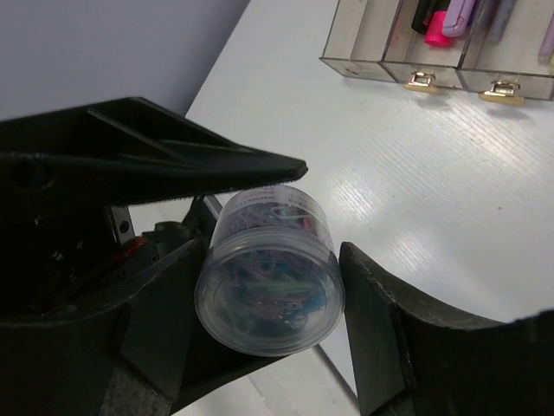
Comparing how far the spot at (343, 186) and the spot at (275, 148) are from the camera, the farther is the spot at (275, 148).
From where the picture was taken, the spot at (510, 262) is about 34.1 centimeters away.
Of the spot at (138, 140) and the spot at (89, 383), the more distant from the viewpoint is the spot at (138, 140).
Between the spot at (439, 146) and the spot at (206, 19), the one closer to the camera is the spot at (439, 146).
